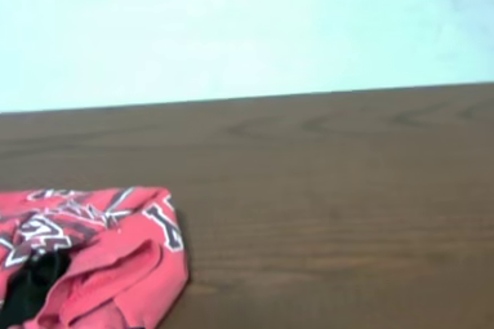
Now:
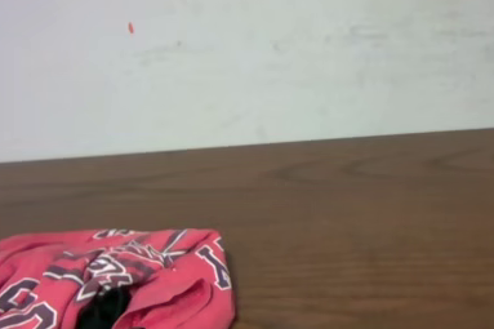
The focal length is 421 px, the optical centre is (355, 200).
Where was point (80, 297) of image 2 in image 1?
[10, 262]
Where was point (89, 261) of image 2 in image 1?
[20, 223]
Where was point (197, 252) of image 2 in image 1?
[145, 211]
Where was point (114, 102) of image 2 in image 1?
[46, 50]
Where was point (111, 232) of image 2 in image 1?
[48, 193]
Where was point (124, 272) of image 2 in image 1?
[61, 235]
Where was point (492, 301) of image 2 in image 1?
[455, 256]
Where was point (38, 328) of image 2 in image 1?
out of view
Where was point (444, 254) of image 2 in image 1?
[408, 211]
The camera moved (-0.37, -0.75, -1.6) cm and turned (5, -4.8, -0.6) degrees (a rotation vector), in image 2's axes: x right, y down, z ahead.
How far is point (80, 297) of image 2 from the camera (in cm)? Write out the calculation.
In image 1: (10, 262)
Lens distortion: too large to triangulate
Depth by eye ≈ 28.7 cm
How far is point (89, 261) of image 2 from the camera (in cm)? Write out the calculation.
In image 1: (20, 223)
Lens distortion: too large to triangulate
Depth by eye ≈ 31.9 cm
